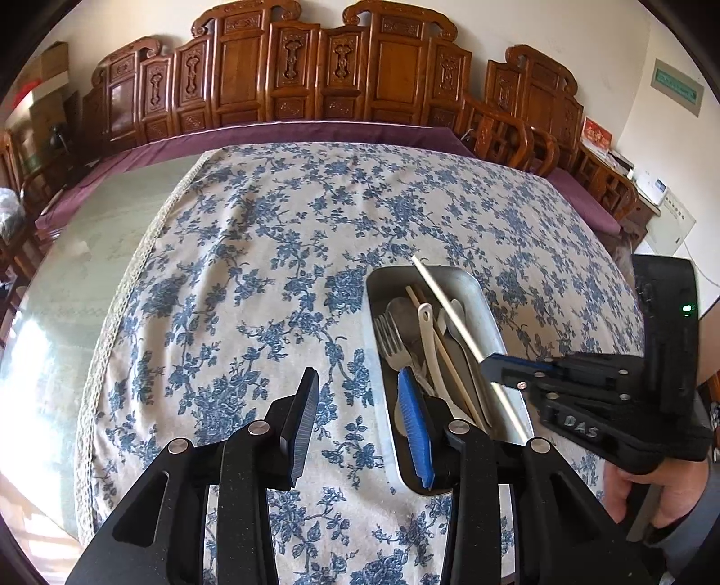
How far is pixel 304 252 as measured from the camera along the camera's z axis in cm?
34.4

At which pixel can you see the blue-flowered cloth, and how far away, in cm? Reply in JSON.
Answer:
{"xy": [270, 252], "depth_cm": 34.2}

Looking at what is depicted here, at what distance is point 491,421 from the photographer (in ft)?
0.775

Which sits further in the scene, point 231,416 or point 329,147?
point 329,147

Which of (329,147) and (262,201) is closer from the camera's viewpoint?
(262,201)

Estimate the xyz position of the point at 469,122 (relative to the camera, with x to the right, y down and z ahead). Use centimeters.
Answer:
(49.3, -82.4, 97.0)

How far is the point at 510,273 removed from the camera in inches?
14.50

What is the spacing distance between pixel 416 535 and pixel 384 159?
63.4 centimetres

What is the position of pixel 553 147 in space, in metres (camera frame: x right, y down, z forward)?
(0.655, -0.538, 0.648)

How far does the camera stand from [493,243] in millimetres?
405

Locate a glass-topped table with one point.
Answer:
(90, 252)

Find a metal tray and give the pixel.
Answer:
(375,310)

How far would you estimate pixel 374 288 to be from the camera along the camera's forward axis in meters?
0.274

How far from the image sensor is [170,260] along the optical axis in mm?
319

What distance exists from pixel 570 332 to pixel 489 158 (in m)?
0.845

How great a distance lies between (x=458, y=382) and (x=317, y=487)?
0.158 meters

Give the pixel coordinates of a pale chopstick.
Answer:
(450,310)

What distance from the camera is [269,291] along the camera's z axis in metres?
0.304

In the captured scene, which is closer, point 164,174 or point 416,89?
point 164,174

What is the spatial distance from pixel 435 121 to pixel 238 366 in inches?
51.92

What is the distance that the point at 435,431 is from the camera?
76 millimetres
